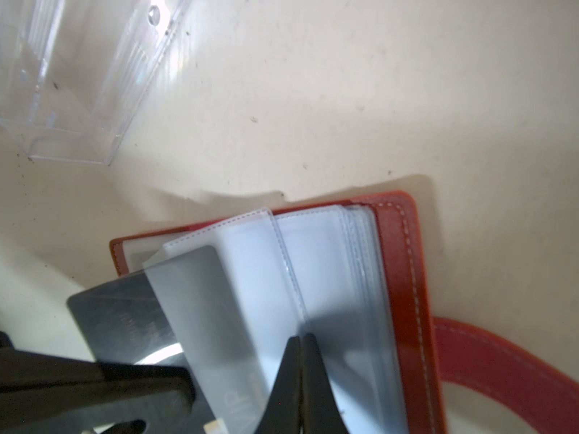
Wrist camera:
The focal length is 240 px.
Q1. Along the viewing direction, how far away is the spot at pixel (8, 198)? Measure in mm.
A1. 194

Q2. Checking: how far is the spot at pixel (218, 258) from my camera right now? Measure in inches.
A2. 3.8

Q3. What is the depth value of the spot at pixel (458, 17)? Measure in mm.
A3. 60

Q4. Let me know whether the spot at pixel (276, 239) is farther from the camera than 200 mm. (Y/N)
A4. N

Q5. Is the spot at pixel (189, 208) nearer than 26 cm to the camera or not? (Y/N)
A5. Y

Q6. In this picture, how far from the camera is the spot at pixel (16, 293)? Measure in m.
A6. 0.228

